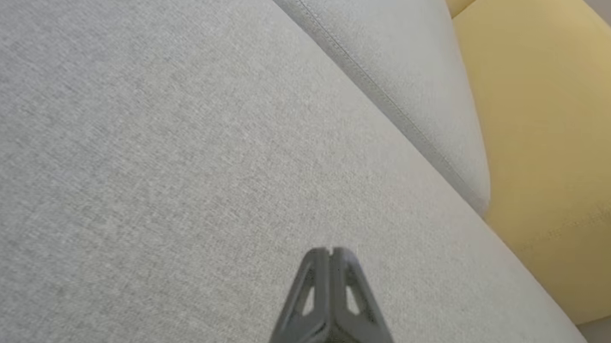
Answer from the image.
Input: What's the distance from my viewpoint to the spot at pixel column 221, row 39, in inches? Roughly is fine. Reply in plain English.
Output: The distance between the lens and the spot at pixel column 221, row 39 is 11 inches.
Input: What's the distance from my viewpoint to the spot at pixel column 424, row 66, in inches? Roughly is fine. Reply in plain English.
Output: The distance between the lens and the spot at pixel column 424, row 66 is 28 inches.
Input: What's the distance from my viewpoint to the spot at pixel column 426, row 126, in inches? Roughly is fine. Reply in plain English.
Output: The distance between the lens and the spot at pixel column 426, row 126 is 26 inches.
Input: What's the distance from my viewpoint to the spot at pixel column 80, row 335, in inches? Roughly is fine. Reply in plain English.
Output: The distance between the lens and the spot at pixel column 80, row 335 is 5 inches.
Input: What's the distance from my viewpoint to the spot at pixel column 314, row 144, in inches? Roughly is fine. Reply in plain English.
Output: The distance between the lens and the spot at pixel column 314, row 144 is 12 inches.
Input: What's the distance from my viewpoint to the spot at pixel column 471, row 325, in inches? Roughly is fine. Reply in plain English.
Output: The distance between the lens and the spot at pixel column 471, row 325 is 12 inches.
